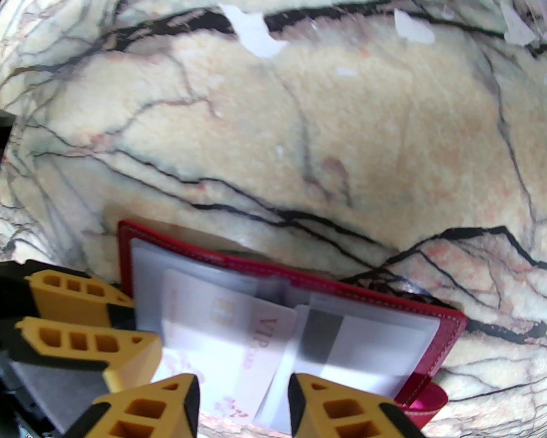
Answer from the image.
Right now, the VIP card at (239, 329) is 2.0 centimeters from the gripper tips.
The z-distance from the camera to the red card holder at (447, 340) is 8.3 centimeters.
To line up with the red card holder at (447, 340), the gripper must shift right.
To touch the dark-striped card at (325, 338), the robot must shift its gripper 2.7 centimeters to the right, 0.1 centimeters up and 0.9 centimeters forward.
